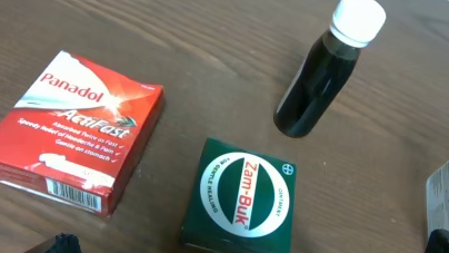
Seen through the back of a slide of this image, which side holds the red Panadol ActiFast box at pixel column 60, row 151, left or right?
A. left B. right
B.
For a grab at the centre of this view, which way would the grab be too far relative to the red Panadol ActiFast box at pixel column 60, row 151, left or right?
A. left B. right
B.
